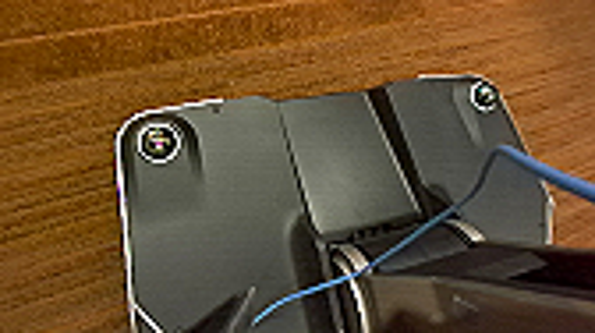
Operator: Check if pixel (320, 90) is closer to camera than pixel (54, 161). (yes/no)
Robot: No.
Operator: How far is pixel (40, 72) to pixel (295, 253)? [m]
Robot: About 0.674 meters.
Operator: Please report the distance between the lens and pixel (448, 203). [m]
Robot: About 0.495 meters.
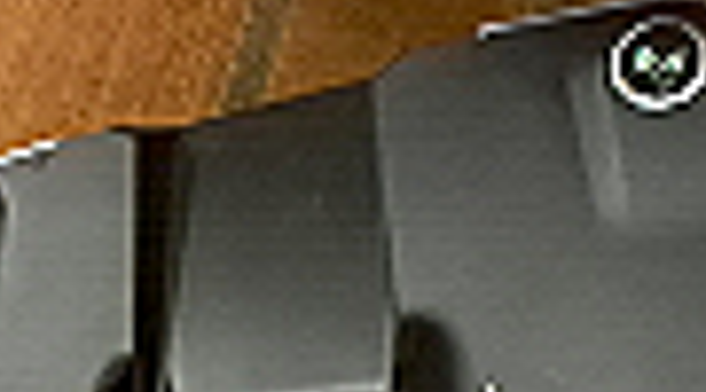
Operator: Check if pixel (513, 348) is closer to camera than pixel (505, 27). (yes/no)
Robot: Yes.
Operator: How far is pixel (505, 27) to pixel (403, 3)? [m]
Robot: About 0.340 meters.
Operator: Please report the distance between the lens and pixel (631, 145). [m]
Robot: About 0.416 meters.
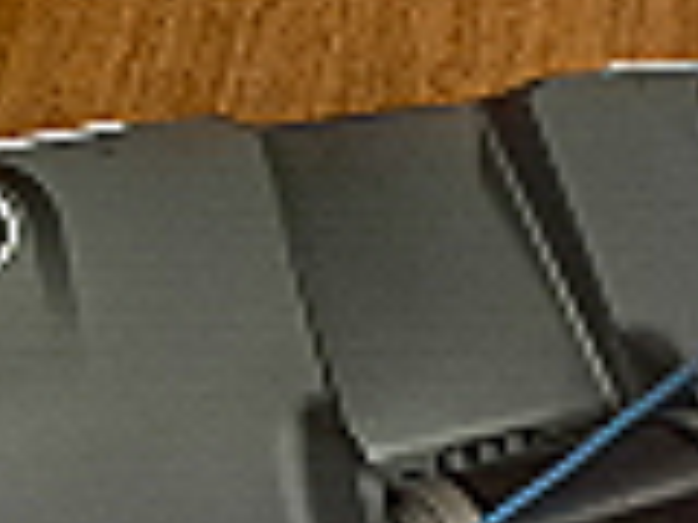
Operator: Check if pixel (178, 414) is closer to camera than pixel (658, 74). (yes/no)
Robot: Yes.
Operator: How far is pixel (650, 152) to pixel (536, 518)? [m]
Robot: About 0.304 meters.
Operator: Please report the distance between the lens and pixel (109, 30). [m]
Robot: About 0.770 meters.
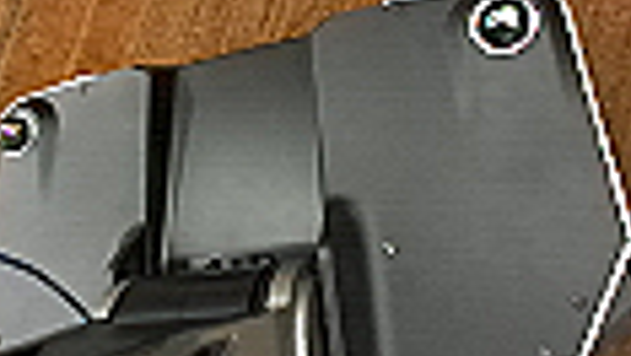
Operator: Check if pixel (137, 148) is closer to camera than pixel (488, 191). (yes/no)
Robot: No.
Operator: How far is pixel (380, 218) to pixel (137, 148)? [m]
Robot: About 0.269 meters.
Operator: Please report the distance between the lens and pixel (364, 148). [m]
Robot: About 0.431 meters.
